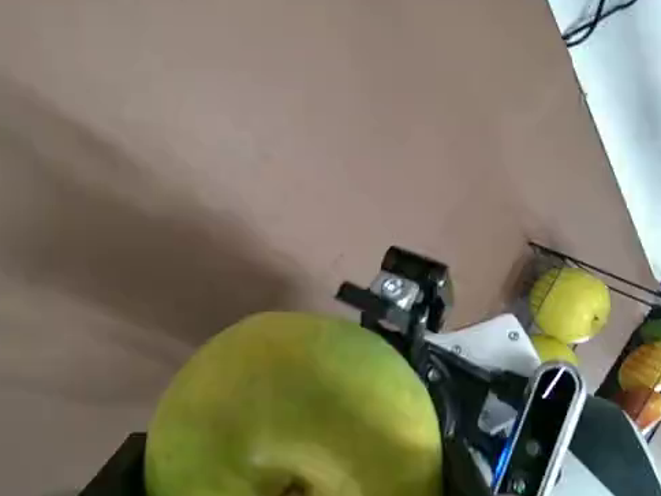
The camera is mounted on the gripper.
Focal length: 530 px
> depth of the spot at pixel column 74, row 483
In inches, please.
About 18.5in.
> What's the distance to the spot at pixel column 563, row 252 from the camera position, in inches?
About 33.6in.
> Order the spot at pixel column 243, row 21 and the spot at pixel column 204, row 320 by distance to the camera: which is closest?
The spot at pixel column 243, row 21.
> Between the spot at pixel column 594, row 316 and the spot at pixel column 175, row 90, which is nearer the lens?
The spot at pixel column 175, row 90.
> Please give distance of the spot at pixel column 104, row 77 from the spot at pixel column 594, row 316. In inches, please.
About 26.3in.
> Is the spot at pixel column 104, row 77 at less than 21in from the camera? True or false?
True.
